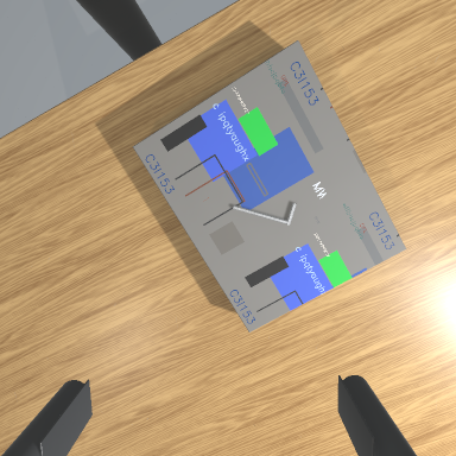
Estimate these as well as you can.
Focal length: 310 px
the box near x=266, y=171 from fingertips, gripper axes ... right: 4 cm, up: 9 cm and forward: 22 cm
the spot at x=259, y=415 in-plane TCP correction ... right: 4 cm and down: 22 cm
wrist cam up-down from the gripper's centerline to the spot at x=99, y=198 ... up: 6 cm
claw tip to the hex key near x=268, y=216 distance ... 22 cm
